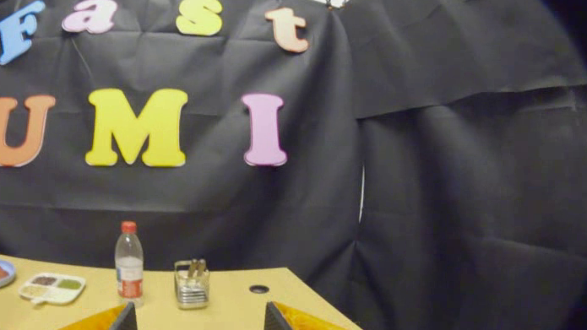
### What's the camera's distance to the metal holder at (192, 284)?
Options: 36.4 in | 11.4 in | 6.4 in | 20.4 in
20.4 in

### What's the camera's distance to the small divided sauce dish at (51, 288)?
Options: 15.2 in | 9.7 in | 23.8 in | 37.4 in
15.2 in

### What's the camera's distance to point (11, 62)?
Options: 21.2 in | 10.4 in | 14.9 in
21.2 in

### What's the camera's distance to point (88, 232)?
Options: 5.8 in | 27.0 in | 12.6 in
27.0 in

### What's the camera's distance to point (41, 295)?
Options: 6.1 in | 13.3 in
13.3 in

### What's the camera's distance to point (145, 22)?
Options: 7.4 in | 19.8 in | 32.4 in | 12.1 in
32.4 in

